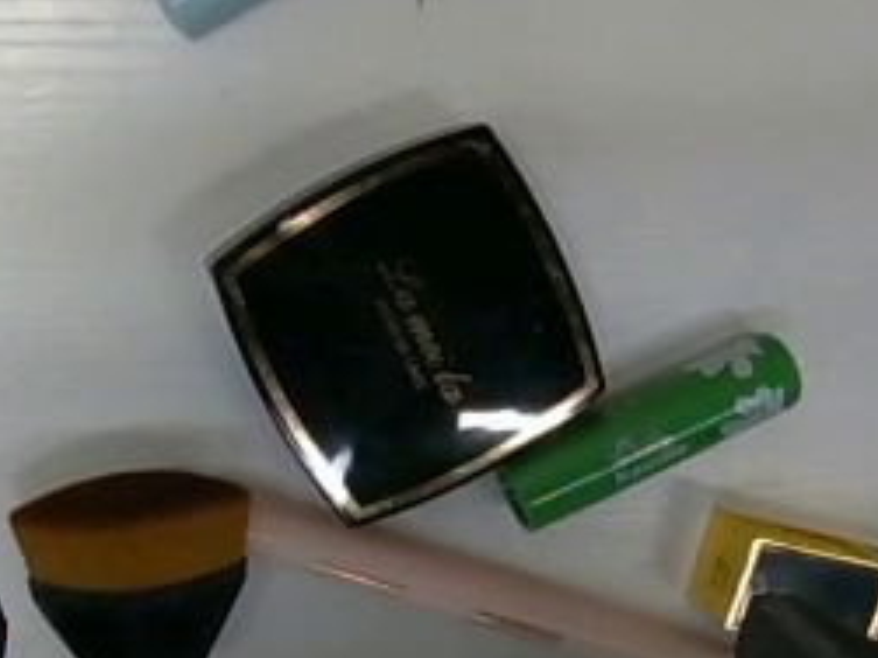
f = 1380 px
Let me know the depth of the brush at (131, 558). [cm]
26.5 cm
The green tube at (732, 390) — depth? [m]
0.292 m
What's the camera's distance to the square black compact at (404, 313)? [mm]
270 mm
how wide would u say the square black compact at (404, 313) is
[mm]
65 mm
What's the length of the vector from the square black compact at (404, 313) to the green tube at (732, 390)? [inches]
2.9 in
